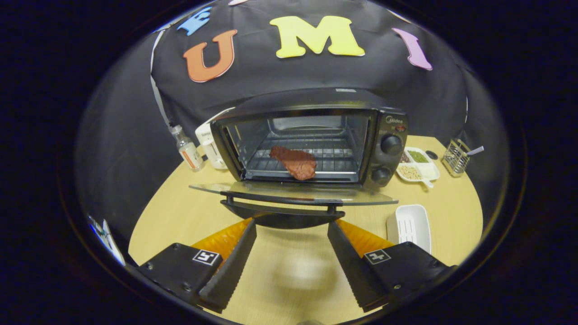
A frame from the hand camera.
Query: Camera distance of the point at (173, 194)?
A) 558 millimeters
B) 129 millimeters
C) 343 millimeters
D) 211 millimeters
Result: C
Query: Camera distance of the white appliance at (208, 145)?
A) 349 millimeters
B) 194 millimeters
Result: A
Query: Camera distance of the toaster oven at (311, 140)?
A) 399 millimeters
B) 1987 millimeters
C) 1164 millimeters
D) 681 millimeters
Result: A
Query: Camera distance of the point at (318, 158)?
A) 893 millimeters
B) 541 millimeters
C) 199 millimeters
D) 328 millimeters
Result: D
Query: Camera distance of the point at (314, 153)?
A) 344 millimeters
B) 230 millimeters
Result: A
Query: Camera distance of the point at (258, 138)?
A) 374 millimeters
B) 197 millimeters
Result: A
